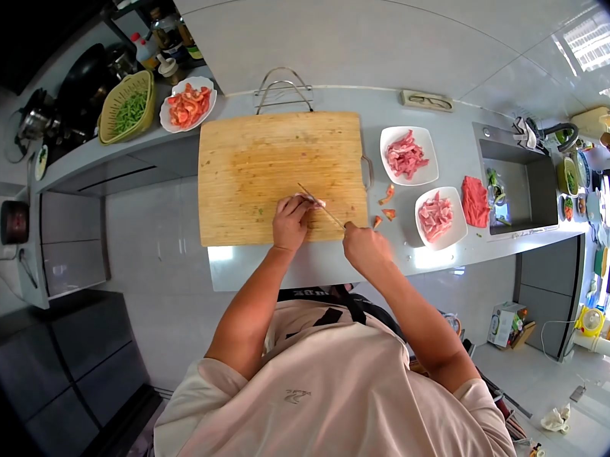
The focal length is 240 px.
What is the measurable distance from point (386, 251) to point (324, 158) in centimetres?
30.2

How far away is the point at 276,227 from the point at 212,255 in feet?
5.661

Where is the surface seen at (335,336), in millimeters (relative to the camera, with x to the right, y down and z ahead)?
(49, 184, 366)

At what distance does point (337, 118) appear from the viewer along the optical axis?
1.960 ft

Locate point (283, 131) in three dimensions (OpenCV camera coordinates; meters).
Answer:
(-0.061, -0.262, 0.597)

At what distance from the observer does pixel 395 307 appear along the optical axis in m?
0.390

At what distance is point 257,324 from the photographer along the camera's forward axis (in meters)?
0.367

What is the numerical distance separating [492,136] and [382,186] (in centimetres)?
54.3

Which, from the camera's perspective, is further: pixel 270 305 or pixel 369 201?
pixel 369 201

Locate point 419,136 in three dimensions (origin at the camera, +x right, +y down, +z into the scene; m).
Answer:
(0.324, -0.269, 0.577)

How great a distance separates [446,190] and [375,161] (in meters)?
0.231

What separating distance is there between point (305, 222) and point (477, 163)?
2.077ft

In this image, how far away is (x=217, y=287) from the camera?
62.4cm

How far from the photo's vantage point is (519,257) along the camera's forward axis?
4.434ft

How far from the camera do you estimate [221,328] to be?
0.339 metres

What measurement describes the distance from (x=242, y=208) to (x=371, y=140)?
41.0 cm

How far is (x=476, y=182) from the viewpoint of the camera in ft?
2.032

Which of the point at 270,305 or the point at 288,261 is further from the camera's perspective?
the point at 288,261

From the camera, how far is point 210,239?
60.8 cm

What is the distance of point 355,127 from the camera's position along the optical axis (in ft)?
1.963

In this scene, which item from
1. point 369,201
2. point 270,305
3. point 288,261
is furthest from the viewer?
point 369,201

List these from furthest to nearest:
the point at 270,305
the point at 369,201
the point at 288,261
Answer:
the point at 369,201 > the point at 288,261 > the point at 270,305
